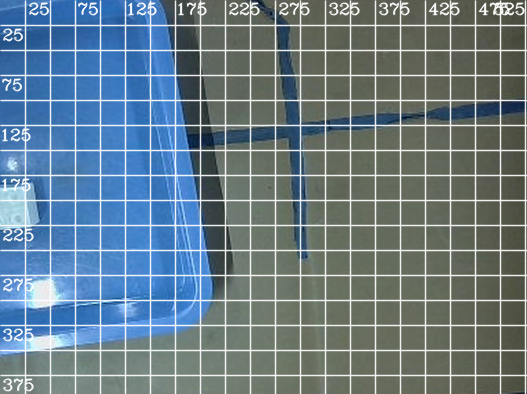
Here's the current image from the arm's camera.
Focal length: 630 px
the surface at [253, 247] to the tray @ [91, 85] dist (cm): 17.4
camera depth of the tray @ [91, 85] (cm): 47.9
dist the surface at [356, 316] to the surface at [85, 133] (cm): 25.7
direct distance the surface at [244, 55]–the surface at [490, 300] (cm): 27.2
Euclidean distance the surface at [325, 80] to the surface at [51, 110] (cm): 20.8
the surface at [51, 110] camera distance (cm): 48.4
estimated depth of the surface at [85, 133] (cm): 48.6
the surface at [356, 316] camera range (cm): 50.7
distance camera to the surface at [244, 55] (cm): 47.1
